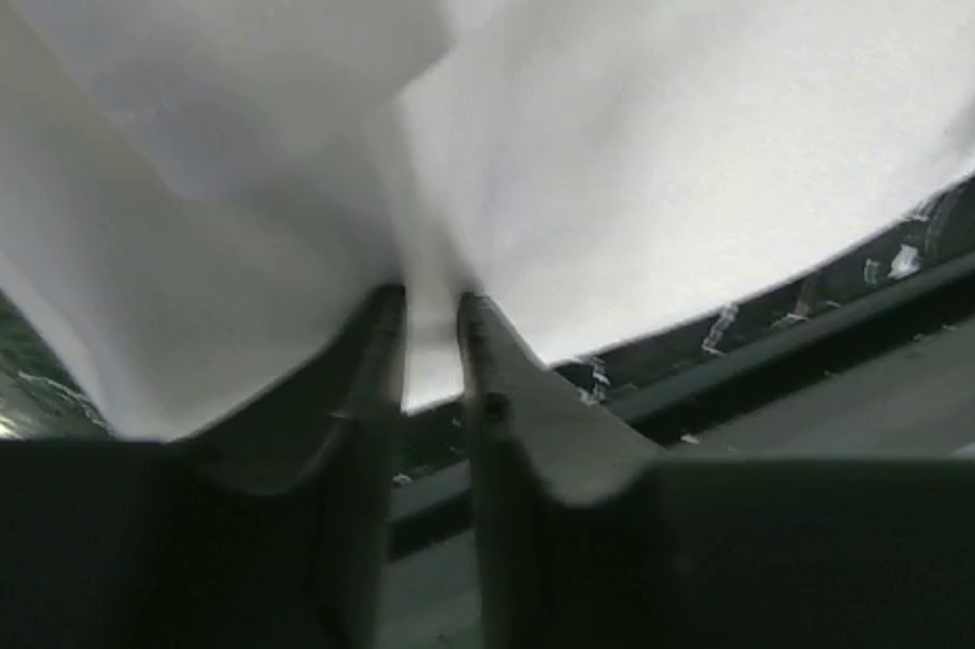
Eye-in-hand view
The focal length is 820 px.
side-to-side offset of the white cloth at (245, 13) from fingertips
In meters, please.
0.023 m left

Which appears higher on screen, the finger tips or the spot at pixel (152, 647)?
the finger tips

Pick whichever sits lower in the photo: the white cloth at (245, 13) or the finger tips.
the finger tips

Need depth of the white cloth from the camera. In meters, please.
about 0.106 m

